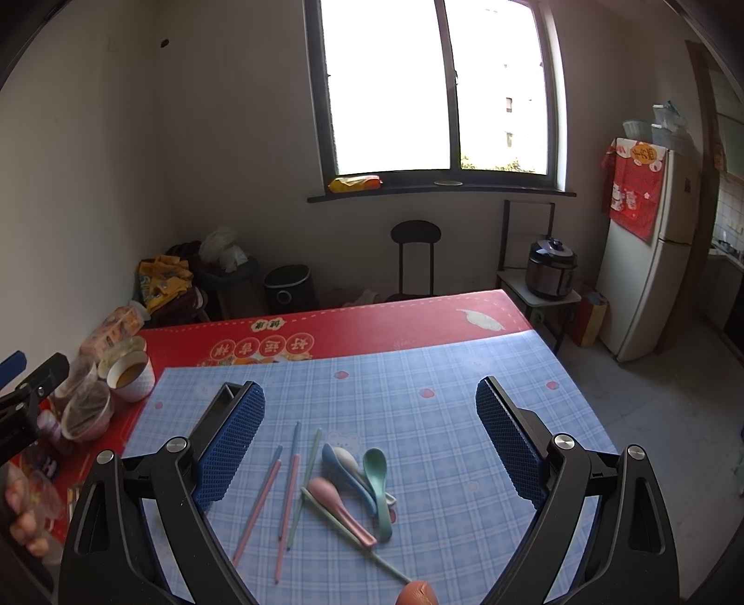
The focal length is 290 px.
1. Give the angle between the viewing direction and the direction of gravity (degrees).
59
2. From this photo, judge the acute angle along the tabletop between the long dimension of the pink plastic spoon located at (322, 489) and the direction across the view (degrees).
46
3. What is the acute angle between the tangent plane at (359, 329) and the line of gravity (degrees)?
90
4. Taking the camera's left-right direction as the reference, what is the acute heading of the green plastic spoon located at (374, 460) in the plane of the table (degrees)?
81
